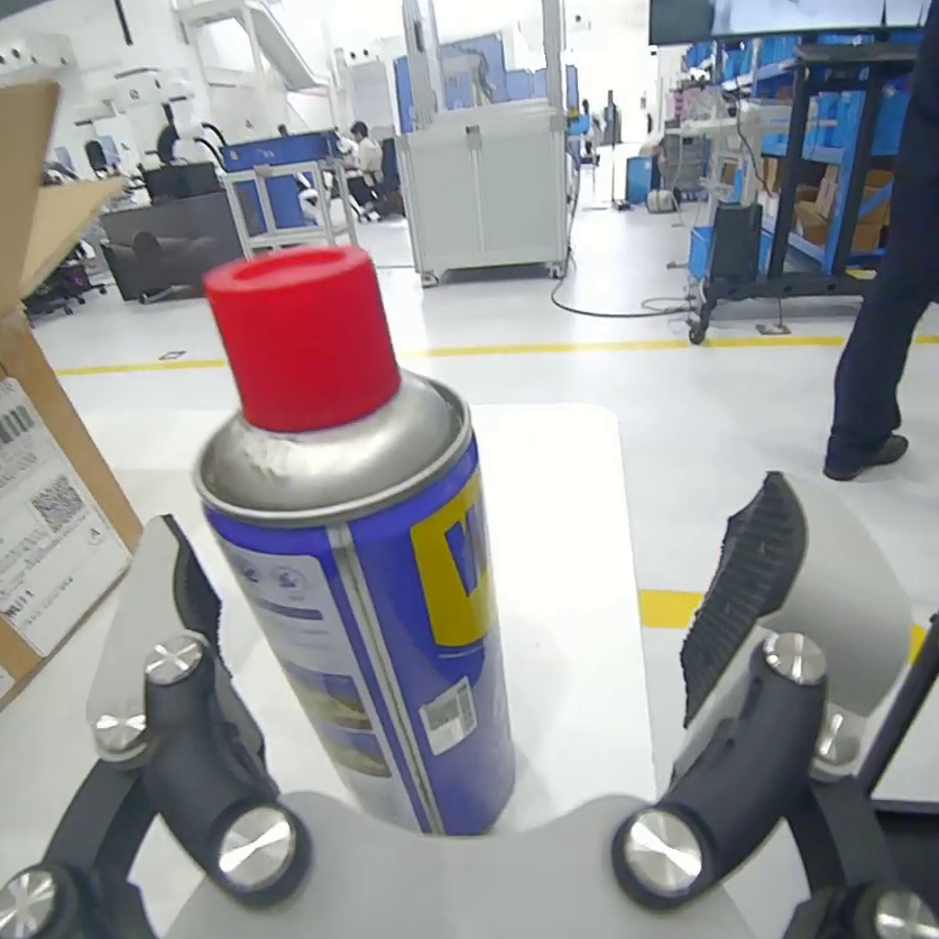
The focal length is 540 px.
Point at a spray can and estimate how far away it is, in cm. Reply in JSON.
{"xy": [367, 541], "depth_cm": 10.5}
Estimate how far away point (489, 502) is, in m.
0.346
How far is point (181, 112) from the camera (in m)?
3.723
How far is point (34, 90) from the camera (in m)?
0.179
